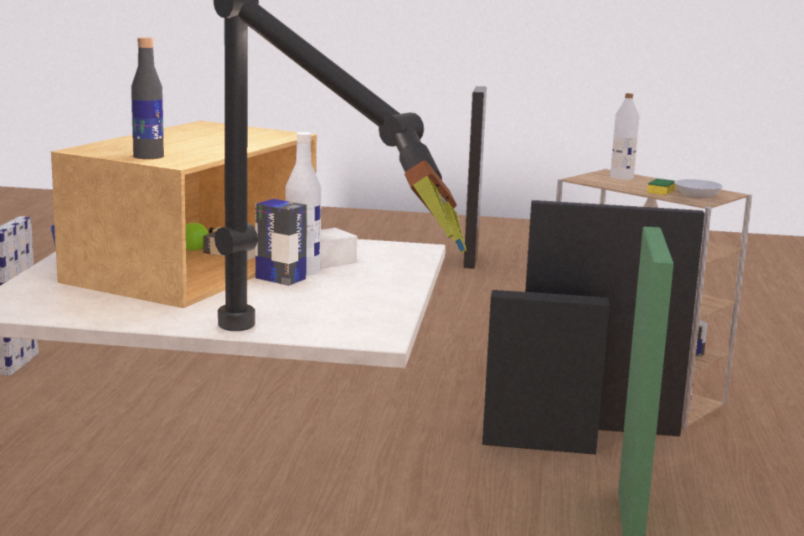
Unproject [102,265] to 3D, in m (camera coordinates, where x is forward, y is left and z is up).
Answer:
(2.306, 0.598, 0.004)

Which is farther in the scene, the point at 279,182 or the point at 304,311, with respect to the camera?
the point at 279,182

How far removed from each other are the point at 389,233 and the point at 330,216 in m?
0.511

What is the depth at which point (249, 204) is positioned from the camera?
106.81 inches

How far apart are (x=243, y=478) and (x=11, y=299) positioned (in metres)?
1.490

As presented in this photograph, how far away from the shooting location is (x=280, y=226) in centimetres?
238.1

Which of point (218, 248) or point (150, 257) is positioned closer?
point (218, 248)

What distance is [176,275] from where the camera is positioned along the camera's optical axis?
87.69 inches

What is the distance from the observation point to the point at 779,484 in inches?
145.02

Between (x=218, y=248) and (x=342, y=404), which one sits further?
(x=342, y=404)

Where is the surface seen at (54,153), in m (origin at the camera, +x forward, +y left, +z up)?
(2.293, 0.691, 0.227)

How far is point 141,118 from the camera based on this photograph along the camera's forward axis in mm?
2232

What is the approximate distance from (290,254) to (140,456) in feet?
5.242

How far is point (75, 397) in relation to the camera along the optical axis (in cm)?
416.9

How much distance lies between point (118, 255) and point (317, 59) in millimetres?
624

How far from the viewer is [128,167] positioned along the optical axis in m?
2.218

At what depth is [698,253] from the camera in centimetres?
382.9
